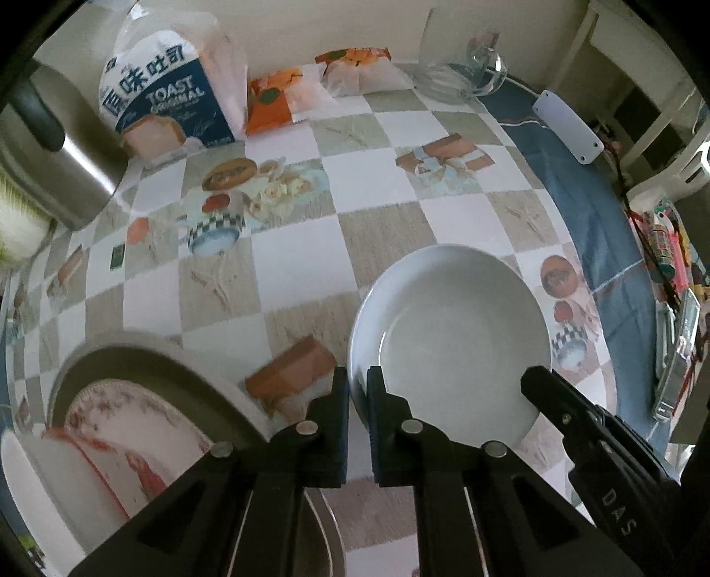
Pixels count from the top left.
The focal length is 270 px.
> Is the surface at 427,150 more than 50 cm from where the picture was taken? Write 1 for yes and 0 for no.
0
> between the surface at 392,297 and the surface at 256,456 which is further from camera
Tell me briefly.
The surface at 392,297 is further away.
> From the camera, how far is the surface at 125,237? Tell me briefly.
Around 18.9 cm.
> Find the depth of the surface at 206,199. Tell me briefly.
I'd say 19.8 cm.
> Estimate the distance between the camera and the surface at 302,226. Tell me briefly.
Depth: 19.3 cm.
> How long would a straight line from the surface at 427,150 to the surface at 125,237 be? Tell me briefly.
I'd say 30.1 cm.
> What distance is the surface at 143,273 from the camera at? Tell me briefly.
Depth: 18.1 cm.
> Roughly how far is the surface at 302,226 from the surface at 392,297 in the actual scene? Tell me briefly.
It comes to 10.0 cm.
